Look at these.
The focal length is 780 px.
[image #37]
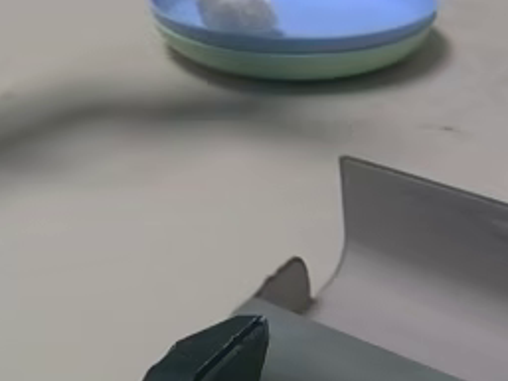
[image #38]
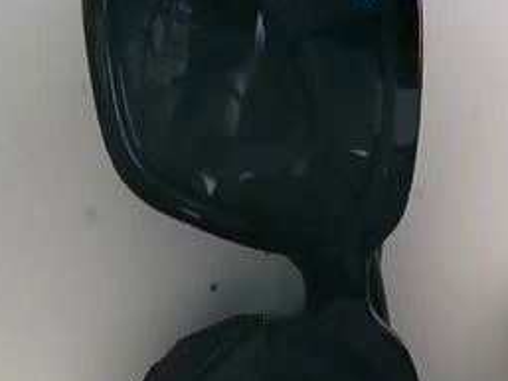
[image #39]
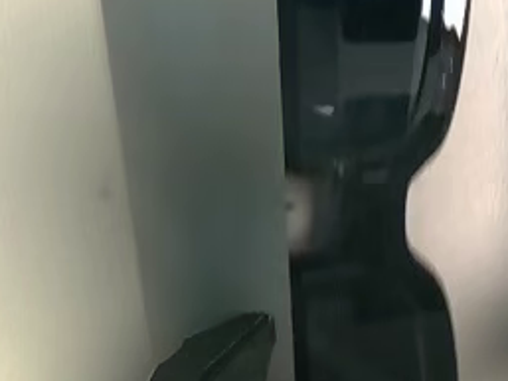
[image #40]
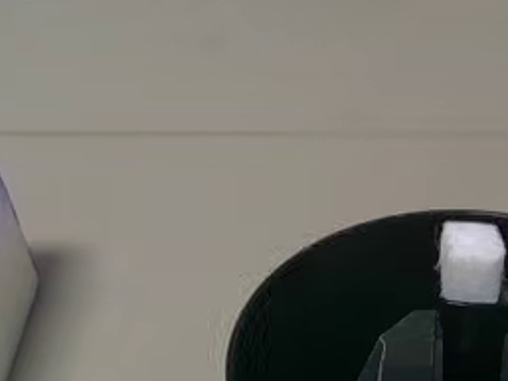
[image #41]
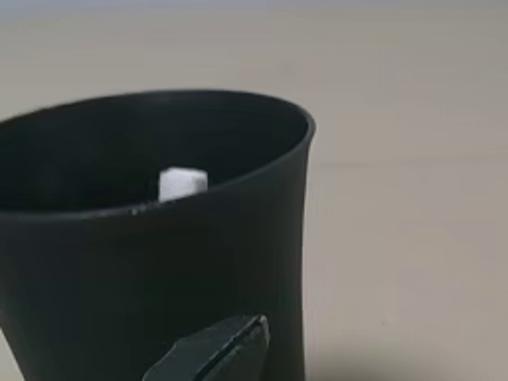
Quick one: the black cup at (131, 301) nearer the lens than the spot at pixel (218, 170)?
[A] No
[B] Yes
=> B
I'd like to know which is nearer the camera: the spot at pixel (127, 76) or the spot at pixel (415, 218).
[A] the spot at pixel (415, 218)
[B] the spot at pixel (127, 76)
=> A
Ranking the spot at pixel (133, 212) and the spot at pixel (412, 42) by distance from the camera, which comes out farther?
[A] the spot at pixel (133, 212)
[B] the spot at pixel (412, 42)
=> B
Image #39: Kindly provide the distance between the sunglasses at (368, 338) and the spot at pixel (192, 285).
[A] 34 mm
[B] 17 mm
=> A
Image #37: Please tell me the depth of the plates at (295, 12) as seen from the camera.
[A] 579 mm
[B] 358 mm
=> A
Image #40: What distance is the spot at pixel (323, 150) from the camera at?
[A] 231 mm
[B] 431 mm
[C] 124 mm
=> B
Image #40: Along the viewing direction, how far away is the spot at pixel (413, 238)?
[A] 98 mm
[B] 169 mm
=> B
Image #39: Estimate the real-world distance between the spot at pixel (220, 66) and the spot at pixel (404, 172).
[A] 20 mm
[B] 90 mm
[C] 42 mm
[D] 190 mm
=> C
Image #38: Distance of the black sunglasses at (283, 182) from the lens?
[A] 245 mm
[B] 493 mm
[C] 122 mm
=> C
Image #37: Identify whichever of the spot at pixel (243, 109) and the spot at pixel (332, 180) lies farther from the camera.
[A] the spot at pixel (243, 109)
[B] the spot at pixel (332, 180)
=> A
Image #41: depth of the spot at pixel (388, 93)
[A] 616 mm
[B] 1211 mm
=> A
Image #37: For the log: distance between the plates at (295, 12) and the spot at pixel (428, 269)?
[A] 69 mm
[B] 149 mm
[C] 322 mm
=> C
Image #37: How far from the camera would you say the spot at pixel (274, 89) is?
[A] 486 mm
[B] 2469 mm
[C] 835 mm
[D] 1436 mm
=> A
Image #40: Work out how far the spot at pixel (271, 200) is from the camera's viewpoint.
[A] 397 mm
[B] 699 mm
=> A
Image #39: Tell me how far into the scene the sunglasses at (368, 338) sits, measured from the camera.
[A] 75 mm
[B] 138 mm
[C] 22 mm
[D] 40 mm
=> B
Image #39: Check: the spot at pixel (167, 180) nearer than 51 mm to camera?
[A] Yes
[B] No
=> B
